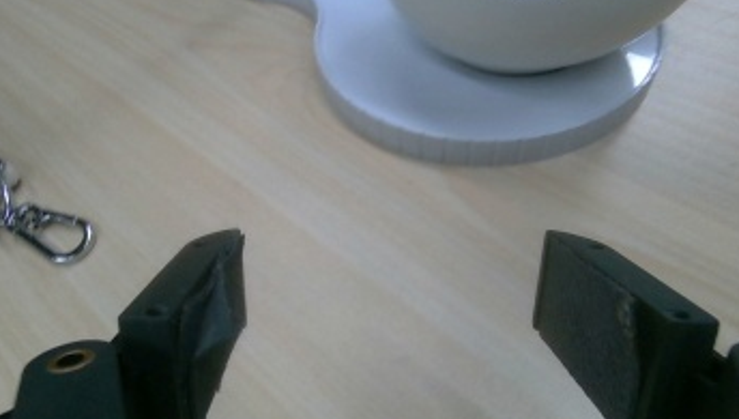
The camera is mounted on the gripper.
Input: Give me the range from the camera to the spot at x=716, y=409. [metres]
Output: around 0.06 metres
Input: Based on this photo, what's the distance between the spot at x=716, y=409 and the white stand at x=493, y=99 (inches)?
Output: around 6 inches
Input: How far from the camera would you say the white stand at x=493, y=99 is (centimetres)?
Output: around 21 centimetres
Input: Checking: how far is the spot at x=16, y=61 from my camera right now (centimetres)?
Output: around 29 centimetres
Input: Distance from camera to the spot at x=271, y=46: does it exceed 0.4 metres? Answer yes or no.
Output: no
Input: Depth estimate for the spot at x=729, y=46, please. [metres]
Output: around 0.24 metres
